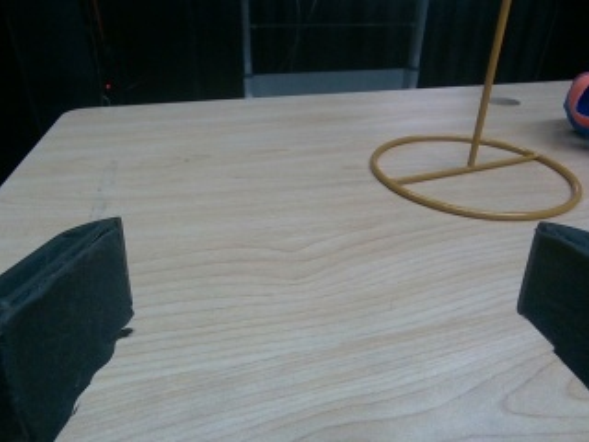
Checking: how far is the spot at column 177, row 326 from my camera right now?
about 18.1cm
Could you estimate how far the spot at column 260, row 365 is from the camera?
about 16.3cm
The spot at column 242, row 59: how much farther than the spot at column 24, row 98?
about 50.6cm
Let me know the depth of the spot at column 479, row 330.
about 18.1cm
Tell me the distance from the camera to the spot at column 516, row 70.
about 220.5cm
